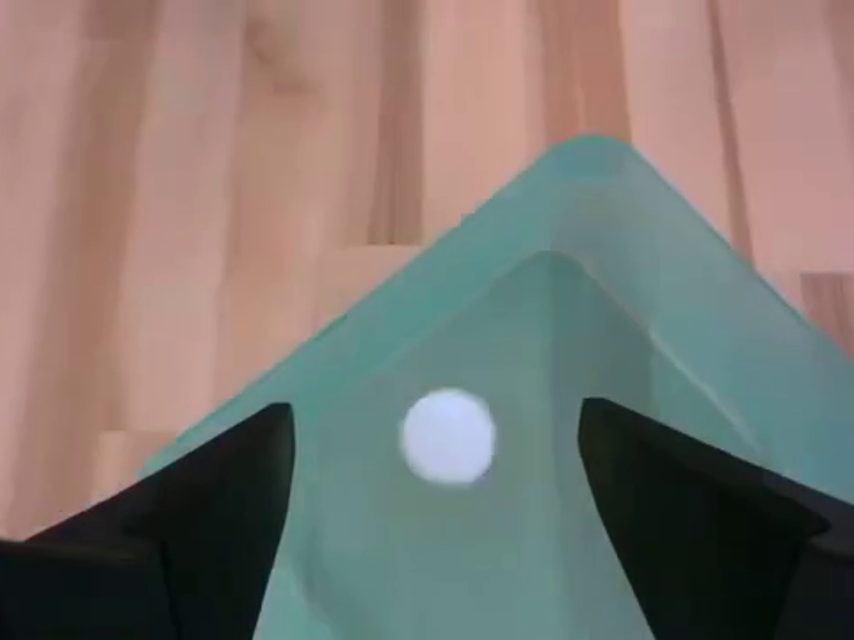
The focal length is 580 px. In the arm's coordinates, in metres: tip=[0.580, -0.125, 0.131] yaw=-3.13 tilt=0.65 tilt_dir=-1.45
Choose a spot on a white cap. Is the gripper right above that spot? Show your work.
White cap: pixel (447, 436)
Where the gripper would land: (435, 466)
Offset right in the image: about 0.005 m
Offset up in the image: about 0.012 m
Image right, in the arm's axes = (cos(yaw), sin(yaw)) = (cos(-3.13), sin(-3.13)) = (-1.000, -0.012)
Image up, in the arm's axes = (-sin(yaw), cos(yaw)) = (0.012, -1.000)
Move = offset right * image right + offset up * image up = 0.005 * (-1.000, -0.012) + 0.012 * (0.012, -1.000) = (-0.005, -0.012) m
Goal = tip + move = (0.580, -0.125) + (-0.005, -0.012) = (0.575, -0.137) m
Length of the move = sqrt((-0.005)^2 + (-0.012)^2) = 0.013 m
Lined up (within 0.02 m)? 0.013 < 0.02, so yes
